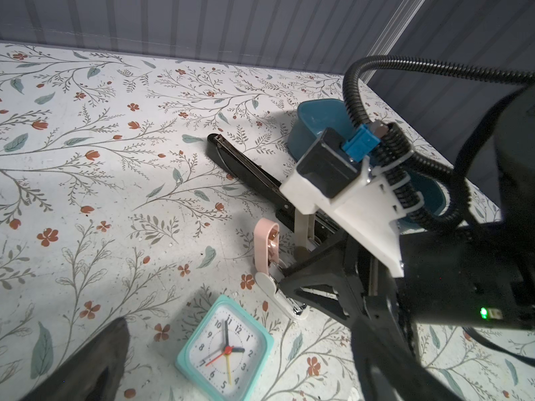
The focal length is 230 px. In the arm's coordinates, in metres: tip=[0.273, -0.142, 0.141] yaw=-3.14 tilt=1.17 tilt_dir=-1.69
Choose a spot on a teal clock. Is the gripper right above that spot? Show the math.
Teal clock: pixel (222, 357)
Spot straight below the gripper: (200, 362)
Gap right in the picture: about 0.017 m
Gap up in the picture: about 0.003 m
Picture right, in the arm's axes = (cos(yaw), sin(yaw)) = (cos(-3.14), sin(-3.14)) = (-1.000, -0.002)
Picture up, in the arm's axes = (-sin(yaw), cos(yaw)) = (0.002, -1.000)
Move = gap right * picture right + gap up * picture up = 0.017 * (-1.000, -0.002) + 0.003 * (0.002, -1.000) = (-0.017, -0.003) m
New position = tip + move = (0.273, -0.142) + (-0.017, -0.003) = (0.256, -0.145) m
Length of the move = sqrt((-0.017)^2 + (-0.003)^2) = 0.017 m
Lined up (within 0.02 m)? 0.017 < 0.02, so yes
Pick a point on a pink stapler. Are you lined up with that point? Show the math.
Pink stapler: pixel (269, 265)
Spot straight below the gripper: (200, 362)
Gap right in the picture: about 0.063 m
Gap up in the picture: about 0.080 m
Picture right, in the arm's axes = (cos(yaw), sin(yaw)) = (cos(-3.14), sin(-3.14)) = (-1.000, -0.002)
Picture up, in the arm's axes = (-sin(yaw), cos(yaw)) = (0.002, -1.000)
Move = gap right * picture right + gap up * picture up = 0.063 * (-1.000, -0.002) + 0.080 * (0.002, -1.000) = (-0.063, -0.080) m
New position = tip + move = (0.273, -0.142) + (-0.063, -0.080) = (0.210, -0.222) m
Length of the move = sqrt((-0.063)^2 + (-0.080)^2) = 0.102 m
Lined up (within 0.02 m)? 0.102 >= 0.02, so no
